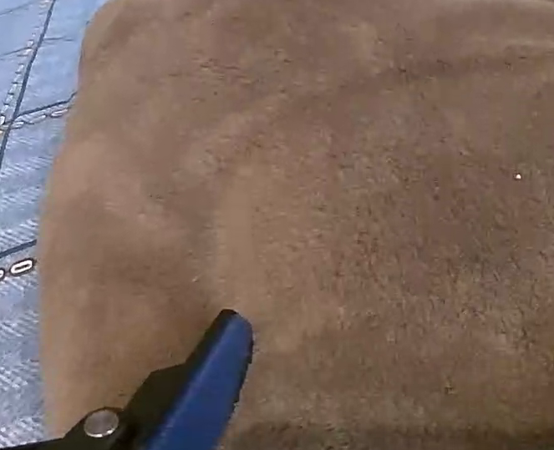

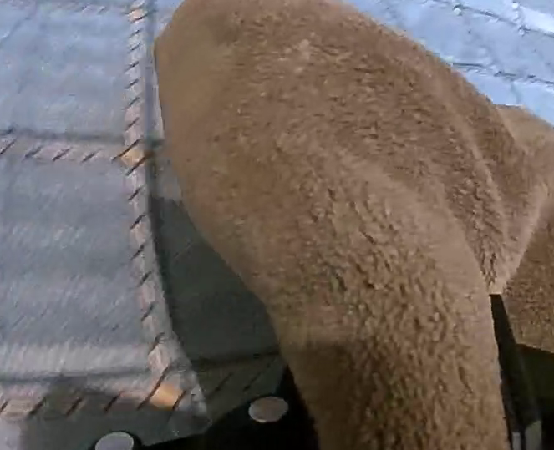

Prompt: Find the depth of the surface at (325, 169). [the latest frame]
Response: 10.2 centimetres

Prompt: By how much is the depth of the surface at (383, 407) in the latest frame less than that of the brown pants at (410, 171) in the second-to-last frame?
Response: 6.5 centimetres

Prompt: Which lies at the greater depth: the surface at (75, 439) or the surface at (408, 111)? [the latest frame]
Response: the surface at (75, 439)

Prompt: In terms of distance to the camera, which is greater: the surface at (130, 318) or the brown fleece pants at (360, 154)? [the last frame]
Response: the surface at (130, 318)

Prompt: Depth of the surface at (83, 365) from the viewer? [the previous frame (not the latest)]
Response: 12.5 centimetres

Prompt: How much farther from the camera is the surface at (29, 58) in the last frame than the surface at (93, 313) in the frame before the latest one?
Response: 13.2 centimetres

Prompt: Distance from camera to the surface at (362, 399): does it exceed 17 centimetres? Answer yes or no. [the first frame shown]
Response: no

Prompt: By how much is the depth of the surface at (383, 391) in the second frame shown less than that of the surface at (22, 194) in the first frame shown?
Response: 18.3 centimetres

